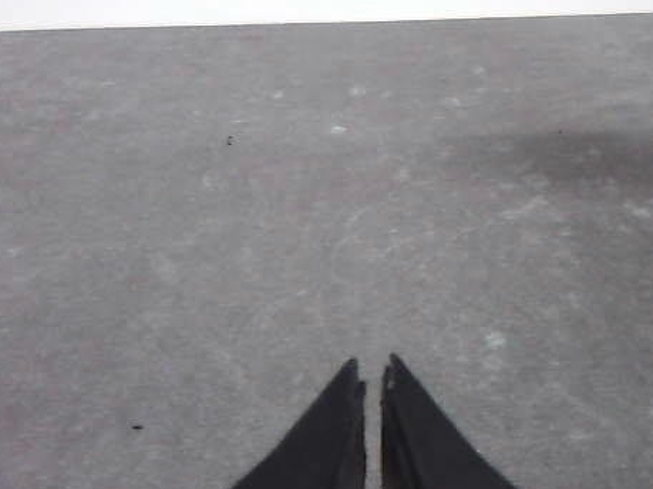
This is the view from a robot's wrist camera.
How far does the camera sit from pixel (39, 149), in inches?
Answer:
18.3 inches
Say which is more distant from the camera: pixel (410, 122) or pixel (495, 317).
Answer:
Pixel (410, 122)
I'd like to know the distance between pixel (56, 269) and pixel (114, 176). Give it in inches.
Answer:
3.8 inches
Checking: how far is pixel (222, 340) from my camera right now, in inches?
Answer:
11.7 inches
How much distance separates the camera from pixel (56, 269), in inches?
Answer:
13.7 inches
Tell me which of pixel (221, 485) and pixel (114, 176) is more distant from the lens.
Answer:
Pixel (114, 176)
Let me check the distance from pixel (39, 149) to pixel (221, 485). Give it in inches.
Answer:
12.5 inches
